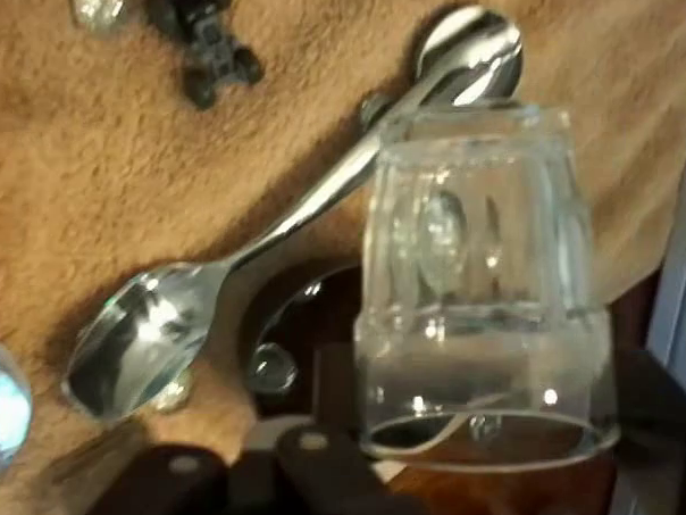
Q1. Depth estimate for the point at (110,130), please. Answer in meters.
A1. 0.27 m.

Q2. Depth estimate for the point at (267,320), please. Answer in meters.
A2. 0.30 m.

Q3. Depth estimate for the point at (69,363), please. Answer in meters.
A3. 0.27 m.

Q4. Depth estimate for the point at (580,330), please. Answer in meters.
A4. 0.16 m.

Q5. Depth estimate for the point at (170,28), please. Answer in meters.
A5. 0.27 m.

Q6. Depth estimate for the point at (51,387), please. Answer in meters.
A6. 0.28 m.

